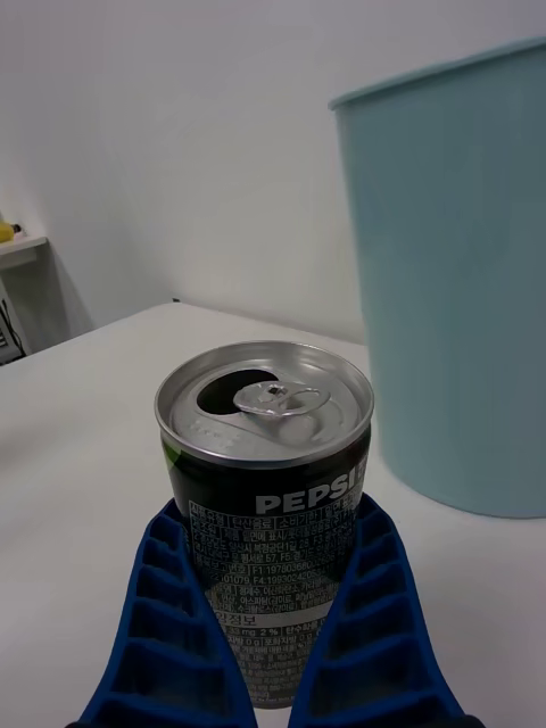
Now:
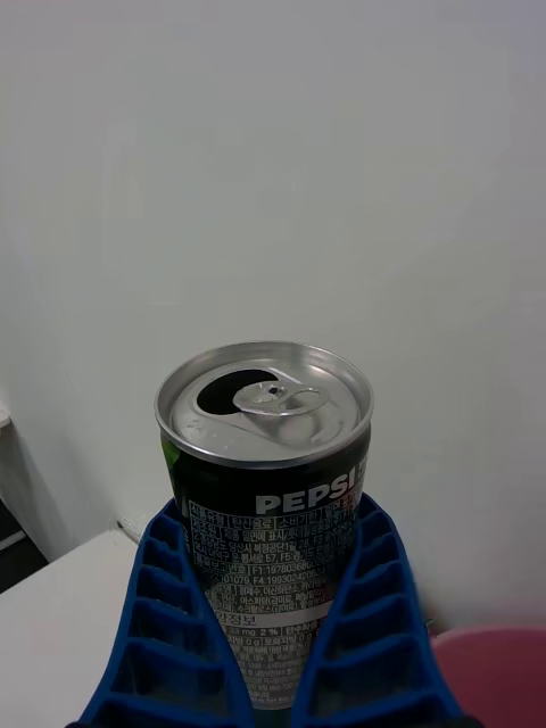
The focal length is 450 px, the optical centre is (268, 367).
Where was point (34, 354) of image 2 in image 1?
[83, 104]
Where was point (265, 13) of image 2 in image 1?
out of view
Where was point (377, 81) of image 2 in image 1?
out of view
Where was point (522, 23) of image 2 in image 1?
out of view
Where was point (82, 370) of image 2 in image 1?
[149, 78]
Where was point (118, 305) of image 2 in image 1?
out of view
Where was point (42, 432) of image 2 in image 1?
[84, 227]
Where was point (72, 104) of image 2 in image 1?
out of view
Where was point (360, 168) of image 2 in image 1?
out of view
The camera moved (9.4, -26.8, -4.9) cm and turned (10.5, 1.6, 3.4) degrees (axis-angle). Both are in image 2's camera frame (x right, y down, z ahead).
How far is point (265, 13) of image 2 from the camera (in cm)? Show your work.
Match in image 1: out of view, so can't triangulate
Depth: about 24.2 cm
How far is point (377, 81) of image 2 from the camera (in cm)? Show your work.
Match in image 1: out of view, so can't triangulate
Depth: about 21.2 cm
